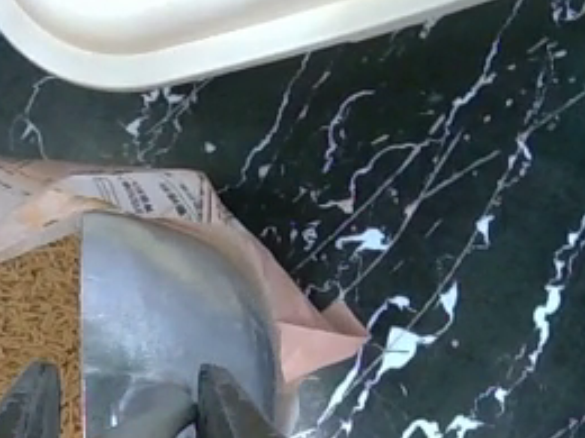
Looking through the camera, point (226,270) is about 186 millimetres away.
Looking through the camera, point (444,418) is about 389 millimetres away.
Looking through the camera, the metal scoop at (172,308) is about 170 millimetres away.
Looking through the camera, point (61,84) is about 410 millimetres away.
